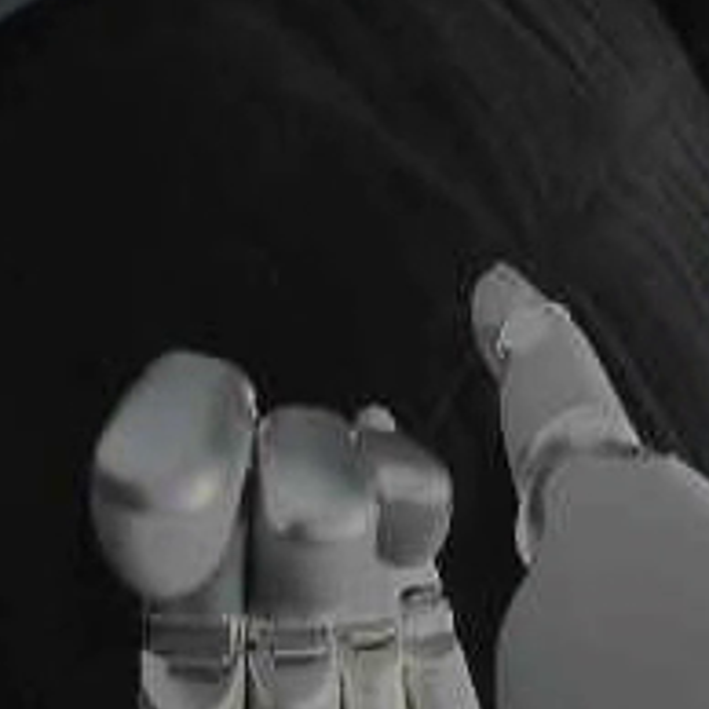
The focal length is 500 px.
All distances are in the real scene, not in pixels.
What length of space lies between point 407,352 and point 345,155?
277 millimetres

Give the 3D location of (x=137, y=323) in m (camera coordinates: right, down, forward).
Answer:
(-0.253, -0.037, 0.568)

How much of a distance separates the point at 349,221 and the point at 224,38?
0.316m

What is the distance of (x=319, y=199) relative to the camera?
0.739 metres

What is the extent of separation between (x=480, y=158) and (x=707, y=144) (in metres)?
1.533

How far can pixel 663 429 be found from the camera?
0.965 m

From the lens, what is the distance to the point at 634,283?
107.9 centimetres

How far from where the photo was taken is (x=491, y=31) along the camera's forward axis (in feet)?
3.638

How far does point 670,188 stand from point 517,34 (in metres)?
0.672

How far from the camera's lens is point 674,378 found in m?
1.055

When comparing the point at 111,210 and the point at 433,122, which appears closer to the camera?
the point at 111,210

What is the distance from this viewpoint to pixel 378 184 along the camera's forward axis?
2.617 feet

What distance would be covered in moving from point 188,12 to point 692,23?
2.404m

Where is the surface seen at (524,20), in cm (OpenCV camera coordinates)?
(40.1, -74.4, 120.7)

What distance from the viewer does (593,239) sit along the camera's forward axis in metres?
1.046

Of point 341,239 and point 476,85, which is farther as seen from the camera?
point 476,85

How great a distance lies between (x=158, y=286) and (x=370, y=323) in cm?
28.6

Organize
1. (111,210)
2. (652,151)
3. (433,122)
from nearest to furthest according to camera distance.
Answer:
1. (111,210)
2. (433,122)
3. (652,151)

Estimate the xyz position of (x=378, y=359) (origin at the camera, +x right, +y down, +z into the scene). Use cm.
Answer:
(3.3, 0.6, 69.5)

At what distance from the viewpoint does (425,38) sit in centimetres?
97.7

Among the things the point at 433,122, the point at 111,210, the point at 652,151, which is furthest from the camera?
the point at 652,151

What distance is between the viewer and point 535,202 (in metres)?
0.980

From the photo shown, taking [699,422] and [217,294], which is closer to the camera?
[217,294]
